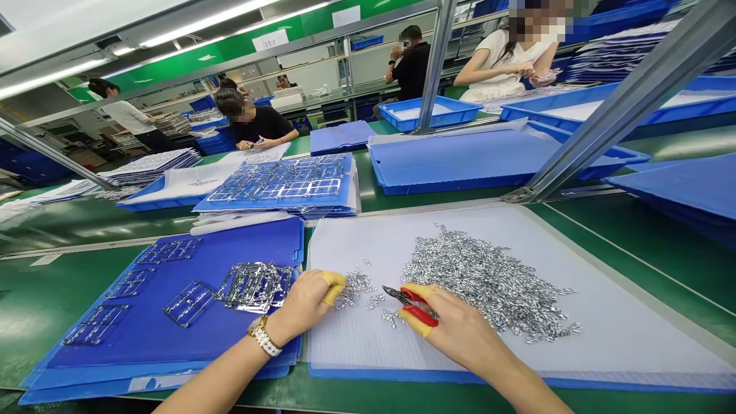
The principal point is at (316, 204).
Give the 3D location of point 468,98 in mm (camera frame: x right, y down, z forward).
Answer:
(1004, -928, 1179)

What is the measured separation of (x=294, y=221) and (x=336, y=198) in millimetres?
156

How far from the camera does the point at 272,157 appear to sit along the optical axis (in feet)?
3.471

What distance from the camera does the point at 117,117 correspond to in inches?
79.06

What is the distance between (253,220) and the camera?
55.7cm

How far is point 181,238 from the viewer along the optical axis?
56.7 cm

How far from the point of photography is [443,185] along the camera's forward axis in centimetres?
49.9

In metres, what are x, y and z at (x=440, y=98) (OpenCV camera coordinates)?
(0.747, -0.840, 1.075)

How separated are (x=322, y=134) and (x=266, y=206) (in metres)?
0.864

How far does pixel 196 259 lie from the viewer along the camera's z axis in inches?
19.42

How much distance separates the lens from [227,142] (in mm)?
2558

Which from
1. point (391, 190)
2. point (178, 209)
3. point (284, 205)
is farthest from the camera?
point (178, 209)

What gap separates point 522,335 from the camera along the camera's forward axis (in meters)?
0.256

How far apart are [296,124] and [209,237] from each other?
375.3 cm

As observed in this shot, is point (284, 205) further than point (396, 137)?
No

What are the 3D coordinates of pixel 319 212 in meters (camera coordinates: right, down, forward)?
(0.008, 0.027, 0.459)

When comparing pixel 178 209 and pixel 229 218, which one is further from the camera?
pixel 178 209

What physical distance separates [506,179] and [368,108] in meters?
2.994

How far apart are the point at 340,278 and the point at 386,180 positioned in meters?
0.372

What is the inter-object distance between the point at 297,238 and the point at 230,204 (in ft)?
0.880

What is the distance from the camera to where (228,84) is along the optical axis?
1030 millimetres

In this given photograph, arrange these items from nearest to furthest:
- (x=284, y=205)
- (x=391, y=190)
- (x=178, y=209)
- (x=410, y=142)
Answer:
(x=284, y=205), (x=391, y=190), (x=410, y=142), (x=178, y=209)
